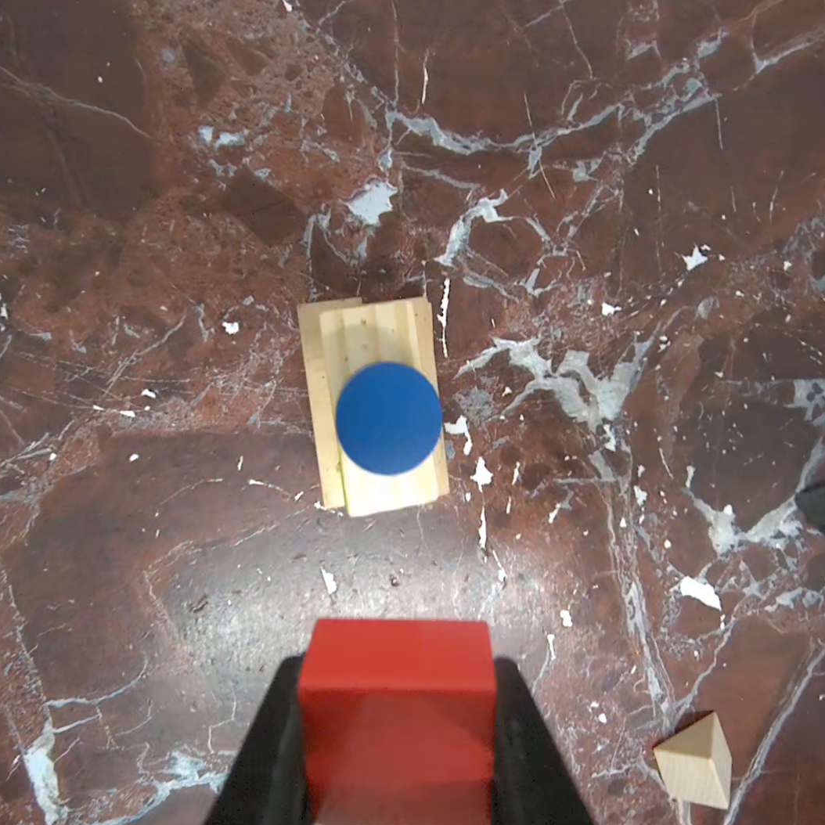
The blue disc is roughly 0.029 metres across.
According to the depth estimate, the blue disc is 0.147 metres from the camera.
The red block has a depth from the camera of 0.082 metres.
